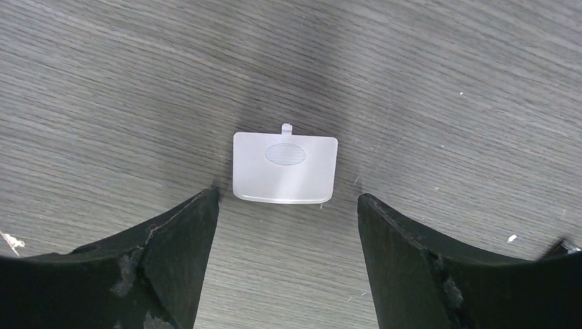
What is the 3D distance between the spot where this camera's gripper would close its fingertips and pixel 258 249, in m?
0.038

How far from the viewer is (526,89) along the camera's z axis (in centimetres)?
13.7

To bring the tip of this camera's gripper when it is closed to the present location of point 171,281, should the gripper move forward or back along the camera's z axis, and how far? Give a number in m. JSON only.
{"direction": "back", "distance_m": 0.055}

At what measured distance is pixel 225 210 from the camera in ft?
0.512

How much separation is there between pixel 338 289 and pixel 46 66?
0.611 feet

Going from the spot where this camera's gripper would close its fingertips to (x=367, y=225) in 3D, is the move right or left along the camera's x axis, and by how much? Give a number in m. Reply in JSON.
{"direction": "right", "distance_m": 0.036}

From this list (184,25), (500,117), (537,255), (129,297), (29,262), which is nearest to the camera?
(29,262)

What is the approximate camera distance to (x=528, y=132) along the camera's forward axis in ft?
0.477

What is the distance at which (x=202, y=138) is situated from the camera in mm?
140

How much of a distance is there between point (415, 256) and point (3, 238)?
8.03 inches

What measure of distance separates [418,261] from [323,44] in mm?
93

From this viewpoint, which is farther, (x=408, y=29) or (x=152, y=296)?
(x=408, y=29)

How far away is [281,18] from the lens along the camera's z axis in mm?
122

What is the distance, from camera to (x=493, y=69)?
0.133 m

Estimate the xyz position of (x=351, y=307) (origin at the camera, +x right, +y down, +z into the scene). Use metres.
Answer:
(0.037, 0.090, 0.187)

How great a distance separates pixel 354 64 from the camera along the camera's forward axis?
13.0 centimetres

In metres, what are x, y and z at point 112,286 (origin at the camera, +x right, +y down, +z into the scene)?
(-0.039, 0.026, 0.063)

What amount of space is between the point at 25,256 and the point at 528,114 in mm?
273

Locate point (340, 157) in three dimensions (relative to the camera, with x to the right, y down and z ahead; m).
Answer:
(0.024, -0.004, 0.147)

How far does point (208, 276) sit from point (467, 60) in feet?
0.572

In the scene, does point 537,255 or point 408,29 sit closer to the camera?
point 408,29

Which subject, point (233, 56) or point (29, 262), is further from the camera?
point (233, 56)

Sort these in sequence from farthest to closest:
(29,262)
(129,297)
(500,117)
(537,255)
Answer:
(537,255) > (500,117) > (129,297) > (29,262)

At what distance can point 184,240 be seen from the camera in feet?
0.344

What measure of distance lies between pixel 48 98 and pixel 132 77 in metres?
0.040

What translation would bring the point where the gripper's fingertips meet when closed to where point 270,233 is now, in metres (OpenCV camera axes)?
(-0.009, 0.020, 0.013)

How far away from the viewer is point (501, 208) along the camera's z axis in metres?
0.162
